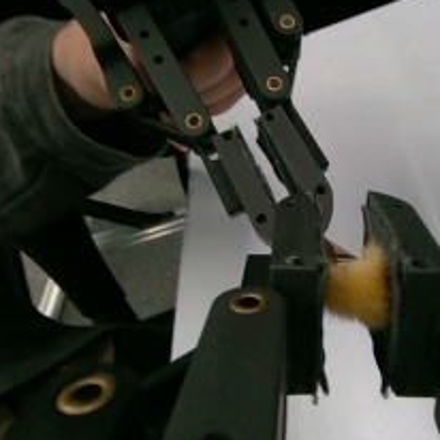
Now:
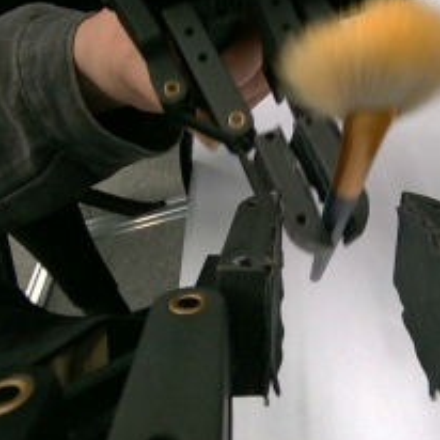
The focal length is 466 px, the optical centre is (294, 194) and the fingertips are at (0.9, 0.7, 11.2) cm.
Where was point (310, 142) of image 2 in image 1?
[271, 138]
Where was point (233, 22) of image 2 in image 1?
[198, 20]
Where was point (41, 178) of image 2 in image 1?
[34, 189]
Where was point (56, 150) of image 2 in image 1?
[45, 161]
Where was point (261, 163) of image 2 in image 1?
[221, 163]
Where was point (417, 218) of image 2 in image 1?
[376, 218]
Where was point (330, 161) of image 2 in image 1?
[291, 157]
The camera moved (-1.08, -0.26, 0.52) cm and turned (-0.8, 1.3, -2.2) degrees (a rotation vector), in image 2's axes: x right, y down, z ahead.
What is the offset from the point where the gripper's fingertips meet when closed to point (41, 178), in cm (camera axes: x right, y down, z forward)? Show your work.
Same point in image 1: (34, 189)
Lens distortion: small, but the shift is too small to rely on once the turn is undone
Depth by eye ≈ 27.9 cm
Right of the camera = (x - centre x) · depth / focal length = (41 - 294) · 27.9 / 466 = -15.1 cm
Down from the camera = (y - centre y) · depth / focal length = (178 - 194) · 27.9 / 466 = -1.0 cm
Offset = (right, down, depth) - fingertips = (-15.1, -1.0, 27.9) - (0.9, 0.7, 11.2) = (-16.0, -1.7, 16.7) cm
Would the fingertips close on that exact spot? no
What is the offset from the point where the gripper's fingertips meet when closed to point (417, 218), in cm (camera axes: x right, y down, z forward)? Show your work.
Same point in image 1: (376, 218)
Lens distortion: small
Corrected for the turn = (376, 218) rotated by (0.8, -1.3, 2.2) degrees = (364, 214)
Parallax in x = 364 - 417 = -53 px
Pixels from centre = 364 - 294 = 70 px
Depth = (focal length · move right - pixels from centre · move ahead) / parallax = (466 · (-1.08) - 70 · 0.52) / (-53) = (-503.28 - 36.4) / (-53) = -539.68 / (-53) = 10.2 cm
Right of the camera = (x - centre x) · depth / focal length = (417 - 294) · 10.2 / 466 = 2.7 cm
Down from the camera = (y - centre y) · depth / focal length = (218 - 194) · 10.2 / 466 = 0.5 cm
Offset = (right, down, depth) - fingertips = (2.7, 0.5, 10.2) - (0.9, 0.7, 11.2) = (1.8, -0.2, -1.0) cm
Would the fingertips close on that exact spot? yes
